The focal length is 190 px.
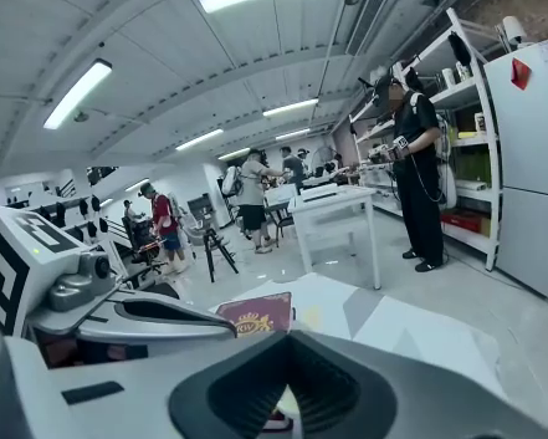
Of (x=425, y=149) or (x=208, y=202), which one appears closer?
(x=425, y=149)

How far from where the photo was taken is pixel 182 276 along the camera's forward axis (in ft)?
9.205

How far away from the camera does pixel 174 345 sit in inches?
3.96

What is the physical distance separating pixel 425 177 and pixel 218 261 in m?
2.965

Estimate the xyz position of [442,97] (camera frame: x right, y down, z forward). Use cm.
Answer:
(133.4, -104.3, 105.5)

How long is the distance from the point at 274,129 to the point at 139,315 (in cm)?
530.4

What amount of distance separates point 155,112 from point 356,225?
3550 mm

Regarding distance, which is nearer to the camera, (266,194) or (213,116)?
(266,194)

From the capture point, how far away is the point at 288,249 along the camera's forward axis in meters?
2.746

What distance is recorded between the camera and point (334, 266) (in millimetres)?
1837

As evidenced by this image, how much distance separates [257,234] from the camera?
3.001 meters

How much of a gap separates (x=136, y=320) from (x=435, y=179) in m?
1.695

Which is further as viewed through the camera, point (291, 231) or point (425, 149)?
point (291, 231)

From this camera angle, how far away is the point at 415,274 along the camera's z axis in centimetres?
127.2

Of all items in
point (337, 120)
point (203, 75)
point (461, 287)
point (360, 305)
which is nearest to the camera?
point (360, 305)

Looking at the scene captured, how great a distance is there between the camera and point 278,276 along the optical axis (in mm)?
2032

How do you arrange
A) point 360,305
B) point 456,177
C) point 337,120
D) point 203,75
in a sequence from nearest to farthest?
point 360,305 < point 456,177 < point 203,75 < point 337,120

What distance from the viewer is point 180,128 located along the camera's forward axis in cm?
392.5

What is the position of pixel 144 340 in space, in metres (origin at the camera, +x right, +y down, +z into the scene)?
(-0.082, 0.072, 0.091)

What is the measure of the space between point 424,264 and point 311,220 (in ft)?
3.450

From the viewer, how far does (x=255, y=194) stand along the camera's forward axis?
2.815 metres

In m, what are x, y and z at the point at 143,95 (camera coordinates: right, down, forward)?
(-1.969, -1.892, 2.314)

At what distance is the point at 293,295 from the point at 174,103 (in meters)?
3.527
